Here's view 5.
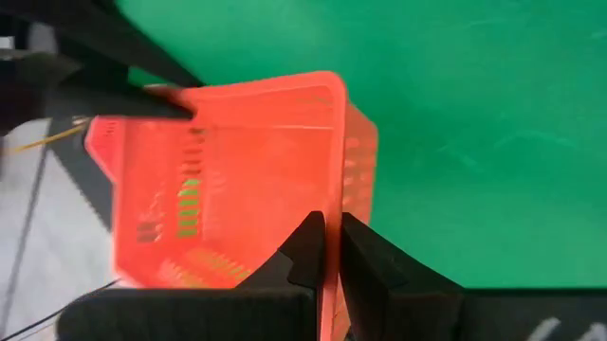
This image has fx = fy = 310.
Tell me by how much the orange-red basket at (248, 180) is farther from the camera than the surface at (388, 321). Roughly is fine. 134 mm
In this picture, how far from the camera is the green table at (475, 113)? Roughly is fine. 251 mm
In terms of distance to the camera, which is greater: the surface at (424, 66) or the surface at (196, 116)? The surface at (424, 66)
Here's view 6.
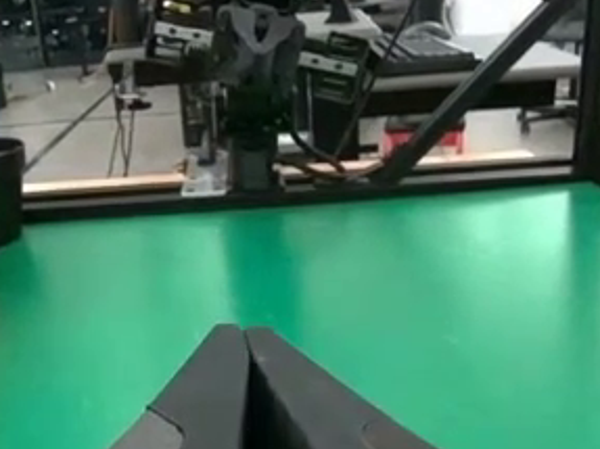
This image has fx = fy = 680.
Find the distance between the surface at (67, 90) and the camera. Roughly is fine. 4327 mm
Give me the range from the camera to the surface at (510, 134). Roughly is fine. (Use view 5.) 241 mm
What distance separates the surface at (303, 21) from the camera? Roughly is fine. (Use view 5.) 314 mm
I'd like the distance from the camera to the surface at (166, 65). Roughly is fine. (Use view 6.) 590 mm
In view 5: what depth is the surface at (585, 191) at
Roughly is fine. 224 mm
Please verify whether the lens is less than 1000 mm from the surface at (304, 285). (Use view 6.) Yes
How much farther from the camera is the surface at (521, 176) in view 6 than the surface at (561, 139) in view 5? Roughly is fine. 590 mm
